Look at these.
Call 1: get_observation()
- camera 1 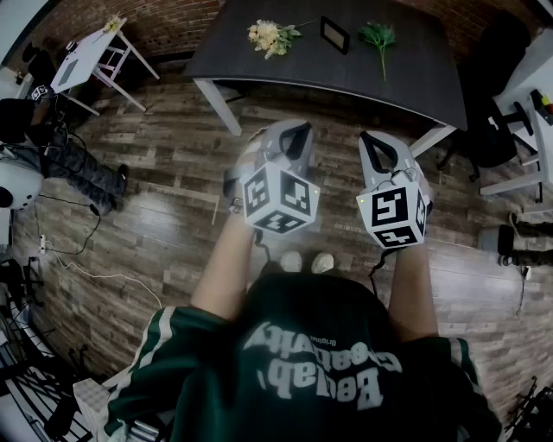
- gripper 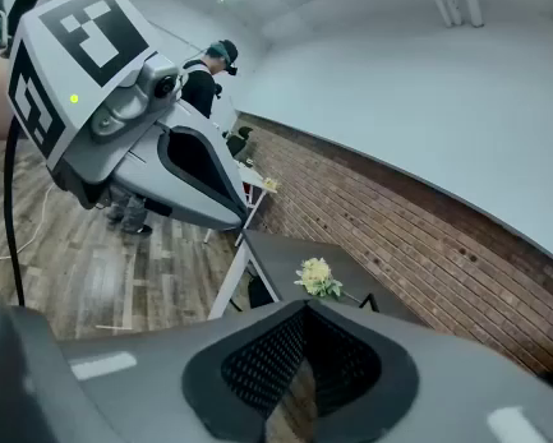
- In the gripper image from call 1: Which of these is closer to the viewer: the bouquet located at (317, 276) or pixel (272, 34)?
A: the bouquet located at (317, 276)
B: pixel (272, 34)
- A
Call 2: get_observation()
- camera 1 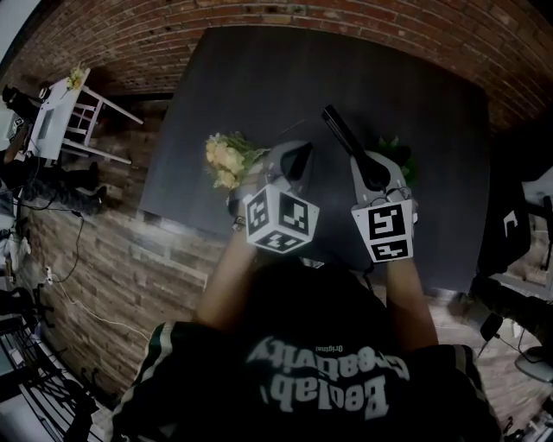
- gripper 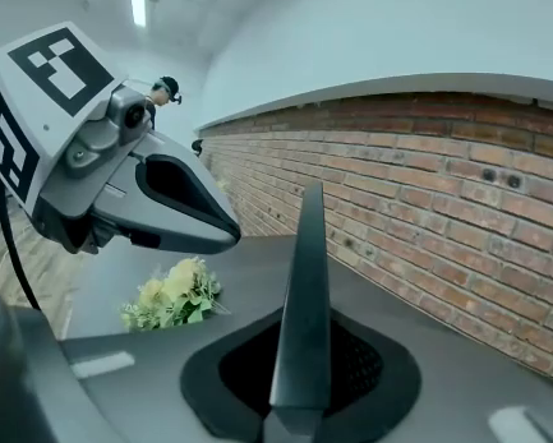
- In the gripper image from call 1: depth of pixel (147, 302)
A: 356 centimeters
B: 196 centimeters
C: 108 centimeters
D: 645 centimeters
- C
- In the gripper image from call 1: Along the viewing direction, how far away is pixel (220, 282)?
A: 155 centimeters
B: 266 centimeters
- A
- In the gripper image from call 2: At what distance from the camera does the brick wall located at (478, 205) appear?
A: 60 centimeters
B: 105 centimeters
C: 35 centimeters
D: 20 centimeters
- C
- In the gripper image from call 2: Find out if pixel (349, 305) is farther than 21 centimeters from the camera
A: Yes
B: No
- A
